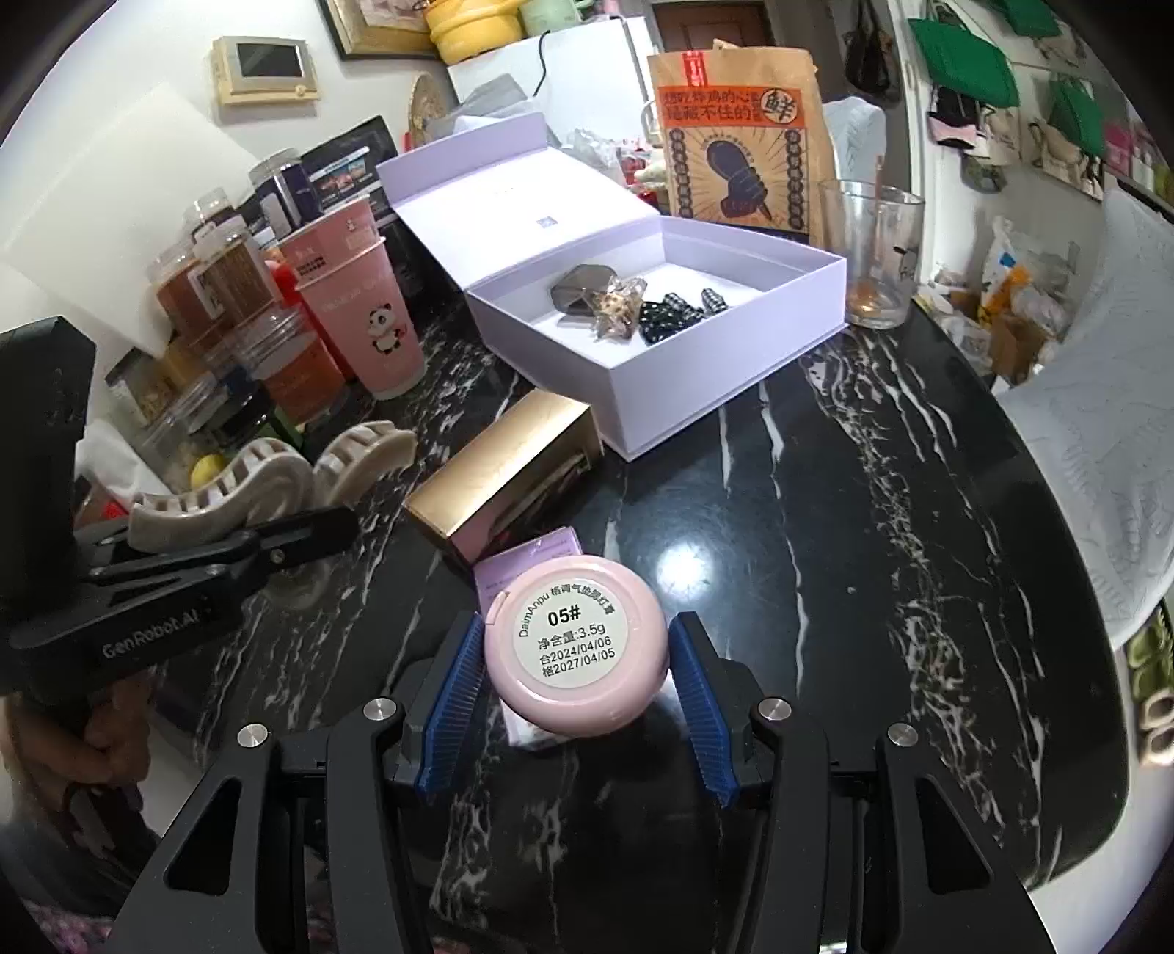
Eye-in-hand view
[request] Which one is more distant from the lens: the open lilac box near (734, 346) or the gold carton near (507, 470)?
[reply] the open lilac box
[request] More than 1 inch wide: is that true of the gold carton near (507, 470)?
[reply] yes
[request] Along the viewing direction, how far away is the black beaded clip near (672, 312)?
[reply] approximately 29.9 centimetres
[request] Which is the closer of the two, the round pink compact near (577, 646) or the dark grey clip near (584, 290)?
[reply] the round pink compact
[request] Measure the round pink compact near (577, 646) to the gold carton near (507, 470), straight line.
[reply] approximately 11.6 centimetres
